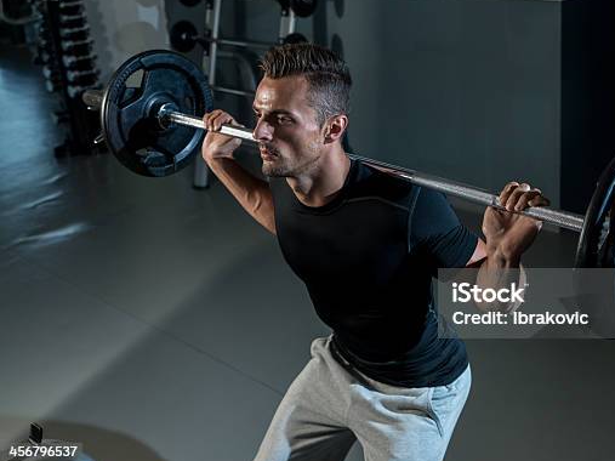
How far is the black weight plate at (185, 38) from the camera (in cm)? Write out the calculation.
Edges: (184, 20), (184, 52)
Actual size ≈ 15.8 cm
Size in pixels = 52 − 20 = 32 px
Focal length ≈ 890 px
Distance from the camera = focal length × actual size / size in pixels = 890 × 15.8 / 32 = 439.4 cm
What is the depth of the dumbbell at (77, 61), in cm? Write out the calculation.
Edges: (63, 62), (96, 59)
Actual size ≈ 17.7 cm
Size in pixels = √((96 − 63)² + (62 − 59)²) = 33 px
Distance from the camera = focal length × actual size / size in pixels = 890 × 17.7 / 33 = 477.4 cm
